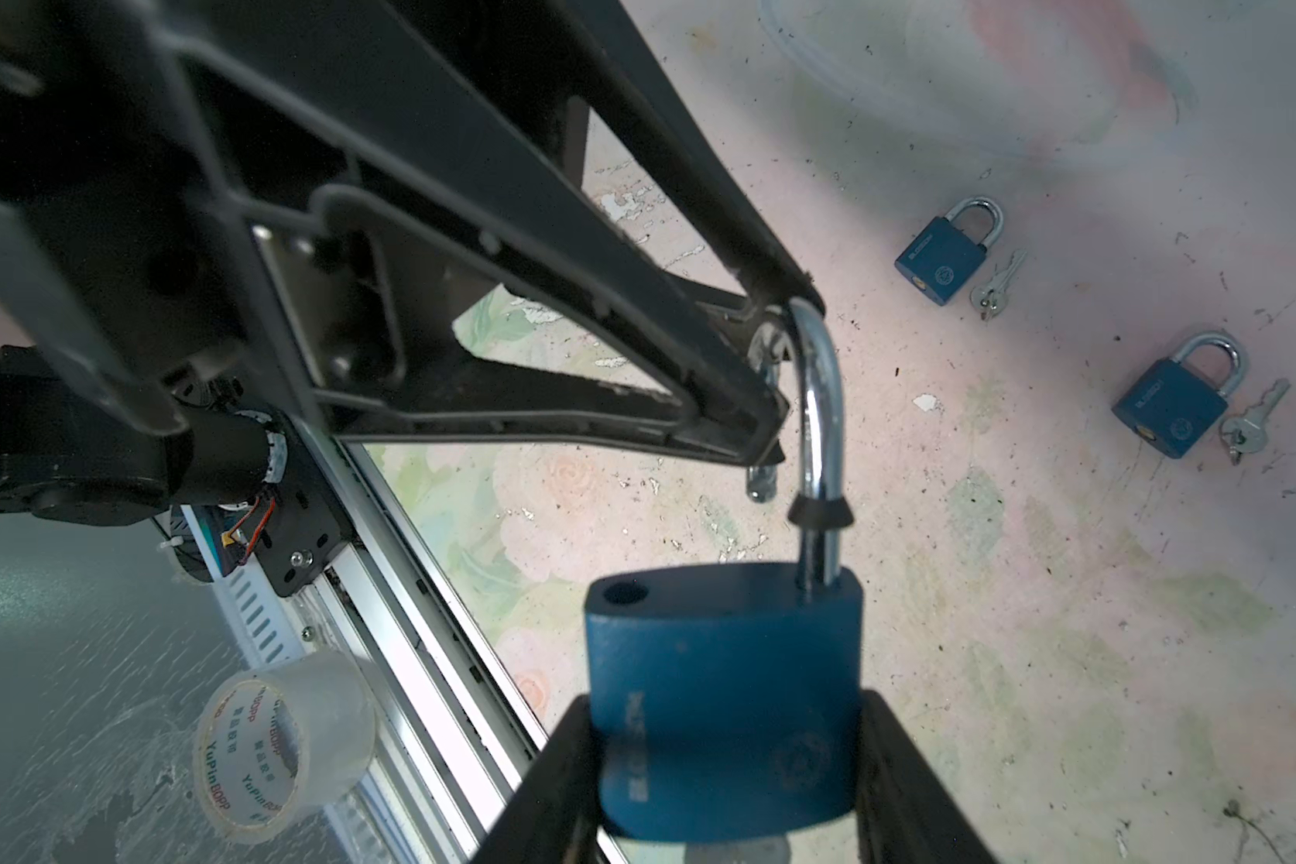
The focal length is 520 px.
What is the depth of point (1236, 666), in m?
0.26
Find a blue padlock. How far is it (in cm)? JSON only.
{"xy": [941, 258], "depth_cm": 30.9}
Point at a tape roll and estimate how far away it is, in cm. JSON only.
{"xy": [260, 711], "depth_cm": 35.2}
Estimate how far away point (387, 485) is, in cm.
38.4
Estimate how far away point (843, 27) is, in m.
0.35
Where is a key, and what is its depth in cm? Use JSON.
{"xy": [1241, 430], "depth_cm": 27.5}
